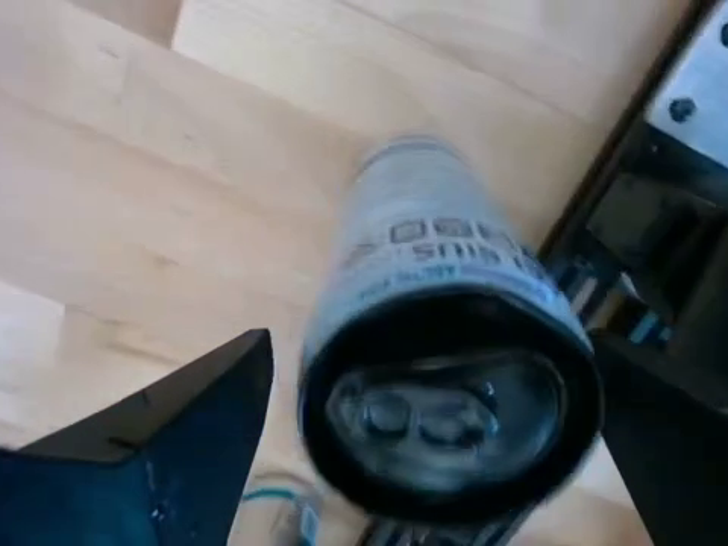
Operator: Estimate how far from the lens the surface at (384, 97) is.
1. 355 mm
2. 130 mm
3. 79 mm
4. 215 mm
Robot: 4
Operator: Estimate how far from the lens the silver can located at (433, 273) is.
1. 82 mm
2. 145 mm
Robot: 1
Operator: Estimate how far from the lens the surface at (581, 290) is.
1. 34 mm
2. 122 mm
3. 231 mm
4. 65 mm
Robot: 3
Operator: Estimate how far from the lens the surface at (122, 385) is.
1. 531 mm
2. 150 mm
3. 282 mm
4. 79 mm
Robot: 3
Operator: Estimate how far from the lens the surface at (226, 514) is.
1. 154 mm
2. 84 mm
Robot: 2
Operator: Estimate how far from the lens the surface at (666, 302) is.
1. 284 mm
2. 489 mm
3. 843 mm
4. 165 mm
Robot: 4
